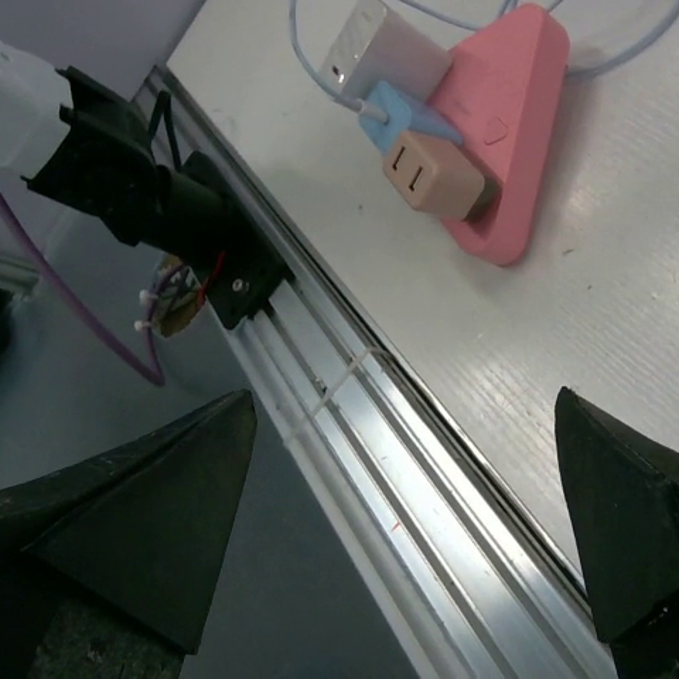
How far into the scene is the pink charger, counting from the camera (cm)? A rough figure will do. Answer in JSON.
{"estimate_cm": 30}
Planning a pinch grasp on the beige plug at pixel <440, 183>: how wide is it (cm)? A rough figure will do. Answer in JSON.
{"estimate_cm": 6}
